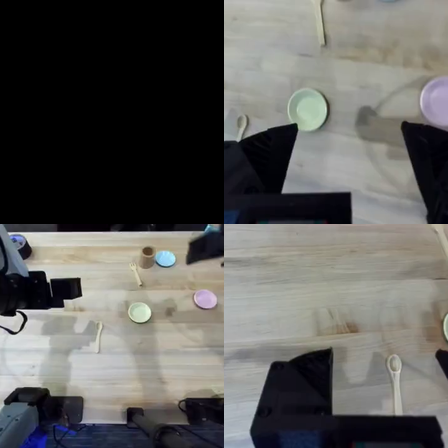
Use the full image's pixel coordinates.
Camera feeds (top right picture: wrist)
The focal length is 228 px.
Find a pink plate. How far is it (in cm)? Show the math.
Pixel: (446, 100)
Edges: (446, 76), (446, 126)
Apparent size = 126 - 76 = 50 px
Physical size ~ 8.3 cm
Depth = focal length * physical size / apparent size = 228 * 8.3 / 50 = 37.8 cm
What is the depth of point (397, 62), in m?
0.398
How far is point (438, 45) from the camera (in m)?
0.382
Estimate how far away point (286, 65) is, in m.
0.445
